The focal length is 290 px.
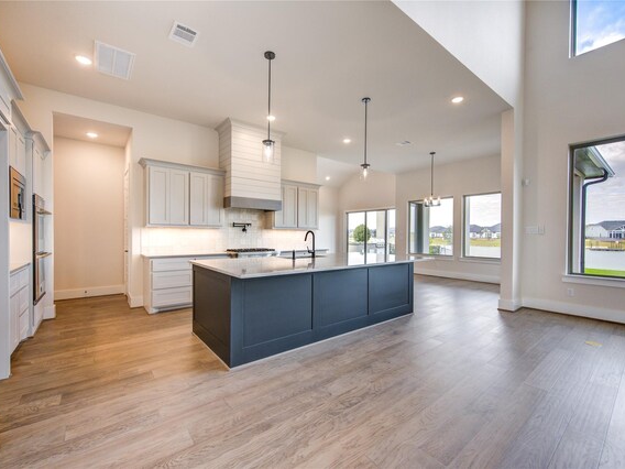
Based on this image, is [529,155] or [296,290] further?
[529,155]

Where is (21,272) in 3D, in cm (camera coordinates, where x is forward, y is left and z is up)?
(285, 300, -39)

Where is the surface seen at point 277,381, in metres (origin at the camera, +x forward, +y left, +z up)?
(2.36, 0.29, -1.22)

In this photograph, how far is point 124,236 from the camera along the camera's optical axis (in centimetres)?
556

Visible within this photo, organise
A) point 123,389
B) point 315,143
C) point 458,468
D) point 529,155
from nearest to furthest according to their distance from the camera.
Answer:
point 458,468
point 123,389
point 529,155
point 315,143

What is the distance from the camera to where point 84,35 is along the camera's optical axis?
2.85 metres

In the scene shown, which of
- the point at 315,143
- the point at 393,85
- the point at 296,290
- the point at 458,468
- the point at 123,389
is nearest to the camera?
the point at 458,468

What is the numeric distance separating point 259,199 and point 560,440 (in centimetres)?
473

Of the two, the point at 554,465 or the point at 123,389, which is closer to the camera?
the point at 554,465

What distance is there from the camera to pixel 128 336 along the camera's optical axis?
3321 mm

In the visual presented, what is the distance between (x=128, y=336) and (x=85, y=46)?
128 inches

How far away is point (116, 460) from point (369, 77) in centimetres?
423

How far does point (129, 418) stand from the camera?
6.05 feet

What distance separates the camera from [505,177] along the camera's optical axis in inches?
187

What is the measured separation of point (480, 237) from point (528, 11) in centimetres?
479

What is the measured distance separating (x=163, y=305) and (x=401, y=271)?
3.62m

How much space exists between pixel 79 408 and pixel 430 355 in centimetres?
297

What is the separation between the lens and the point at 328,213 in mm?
12012

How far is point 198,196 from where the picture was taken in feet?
16.3

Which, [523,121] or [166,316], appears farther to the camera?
[523,121]

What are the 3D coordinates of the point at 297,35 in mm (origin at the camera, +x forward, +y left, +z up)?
(2889, 156, 2009)

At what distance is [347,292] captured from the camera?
3.44 meters

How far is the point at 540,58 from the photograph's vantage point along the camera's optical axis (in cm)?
482
